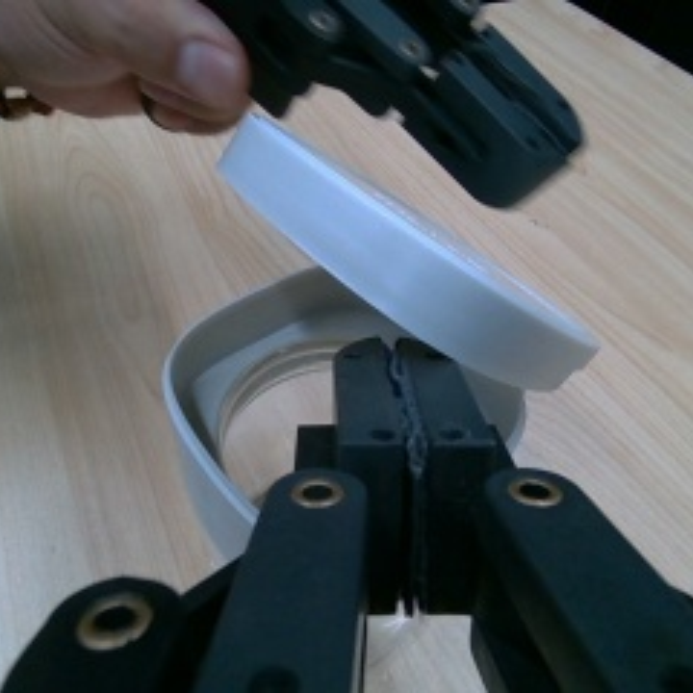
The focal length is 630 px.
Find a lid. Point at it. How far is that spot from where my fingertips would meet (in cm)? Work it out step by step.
Where the fingertips would meet: at (386, 382), depth ≈ 11.2 cm
Lid: at (385, 252), depth ≈ 9.1 cm
Forward = object depth - fingertip depth = 9.1 - 11.2 = -2.1 cm
Right of the fingertips ≈ -0.2 cm
Down from the fingertips ≈ -2.0 cm
Distance = √(forward² + right² + down²) = √((-2.1)² + (-0.2)² + (-2.0)²) = 2.9 cm
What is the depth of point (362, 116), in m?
0.432
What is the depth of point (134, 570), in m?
0.217
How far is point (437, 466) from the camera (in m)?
0.078
